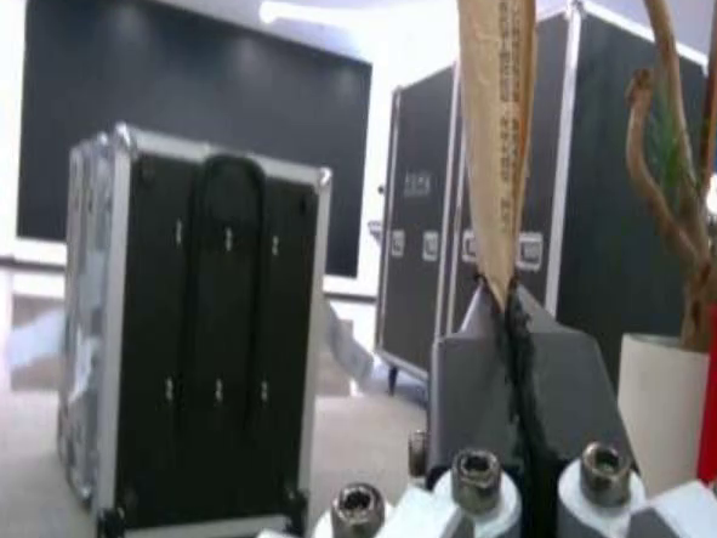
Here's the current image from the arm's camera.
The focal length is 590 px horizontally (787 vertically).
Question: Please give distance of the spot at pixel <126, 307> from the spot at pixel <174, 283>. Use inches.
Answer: 3.7 inches or so.

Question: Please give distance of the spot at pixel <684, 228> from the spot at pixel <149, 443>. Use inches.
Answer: 53.0 inches or so.

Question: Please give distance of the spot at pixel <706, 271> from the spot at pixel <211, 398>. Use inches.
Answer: 48.2 inches or so.

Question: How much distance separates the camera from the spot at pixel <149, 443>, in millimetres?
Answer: Roughly 1266 millimetres.

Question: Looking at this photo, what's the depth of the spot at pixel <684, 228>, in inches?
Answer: About 56.8 inches.

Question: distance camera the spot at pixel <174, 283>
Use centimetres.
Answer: The depth is 125.8 centimetres.

